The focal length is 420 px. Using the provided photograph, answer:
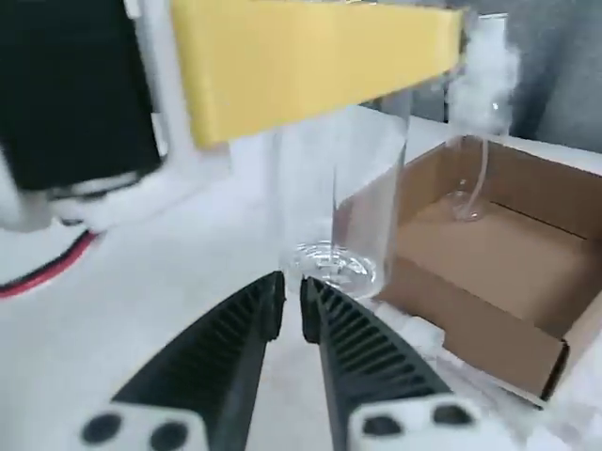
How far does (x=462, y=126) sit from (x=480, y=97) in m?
0.03

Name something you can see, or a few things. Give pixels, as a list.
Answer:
- held bottle (342, 198)

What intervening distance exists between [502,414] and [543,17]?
17.74 inches

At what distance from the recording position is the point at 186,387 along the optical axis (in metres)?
0.09

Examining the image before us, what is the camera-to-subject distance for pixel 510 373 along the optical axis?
0.715ft

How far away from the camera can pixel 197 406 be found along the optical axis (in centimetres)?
8.3

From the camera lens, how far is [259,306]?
120mm

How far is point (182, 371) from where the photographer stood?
0.301ft

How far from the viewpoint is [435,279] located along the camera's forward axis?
23.3 cm

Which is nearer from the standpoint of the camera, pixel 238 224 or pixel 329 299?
pixel 329 299

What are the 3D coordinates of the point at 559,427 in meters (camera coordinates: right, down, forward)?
(0.123, 0.100, 0.209)

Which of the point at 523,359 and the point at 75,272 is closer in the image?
the point at 523,359

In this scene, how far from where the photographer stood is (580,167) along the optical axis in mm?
425

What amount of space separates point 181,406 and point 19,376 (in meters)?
0.24

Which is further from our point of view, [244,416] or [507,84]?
[507,84]

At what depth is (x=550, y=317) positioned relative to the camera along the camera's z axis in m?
0.27

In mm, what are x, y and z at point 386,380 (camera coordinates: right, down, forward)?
(16, 32, 89)
